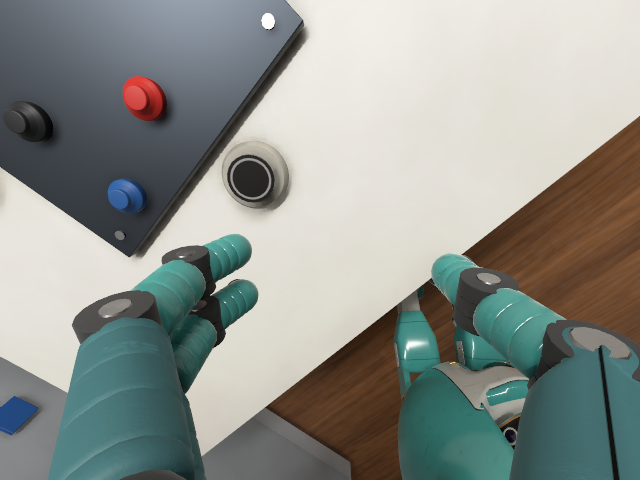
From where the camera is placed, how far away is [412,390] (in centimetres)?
62.9

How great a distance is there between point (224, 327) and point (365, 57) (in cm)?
37.9

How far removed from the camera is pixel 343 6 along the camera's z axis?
1.122 feet

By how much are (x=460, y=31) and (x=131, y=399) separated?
1.519 feet

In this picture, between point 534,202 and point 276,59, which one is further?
point 534,202

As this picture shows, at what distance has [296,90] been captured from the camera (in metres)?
0.379

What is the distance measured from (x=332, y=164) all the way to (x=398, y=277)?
0.732 ft

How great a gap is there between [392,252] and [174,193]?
35.5 centimetres

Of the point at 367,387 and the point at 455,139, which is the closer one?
the point at 455,139

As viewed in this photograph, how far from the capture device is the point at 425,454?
0.479m

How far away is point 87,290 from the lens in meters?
0.517

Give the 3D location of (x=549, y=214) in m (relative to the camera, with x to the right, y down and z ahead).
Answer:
(1.011, -0.112, 1.232)

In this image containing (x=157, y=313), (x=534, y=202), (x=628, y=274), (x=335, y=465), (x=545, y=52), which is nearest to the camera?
(x=157, y=313)

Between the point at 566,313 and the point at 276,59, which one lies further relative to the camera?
the point at 566,313

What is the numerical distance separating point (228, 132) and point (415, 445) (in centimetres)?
62.5

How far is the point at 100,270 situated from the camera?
500 millimetres

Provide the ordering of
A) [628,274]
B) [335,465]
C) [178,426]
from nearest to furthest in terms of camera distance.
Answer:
[178,426] < [628,274] < [335,465]

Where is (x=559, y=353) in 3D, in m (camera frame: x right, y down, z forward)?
(0.057, 0.027, 0.067)

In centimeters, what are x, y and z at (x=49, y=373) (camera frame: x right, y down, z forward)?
(-58.5, 28.9, 60.5)

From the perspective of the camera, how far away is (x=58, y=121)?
15.28 inches

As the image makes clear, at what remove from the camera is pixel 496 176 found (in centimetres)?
41.3

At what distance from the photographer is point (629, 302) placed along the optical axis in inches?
54.59

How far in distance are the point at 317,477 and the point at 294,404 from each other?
0.396 metres
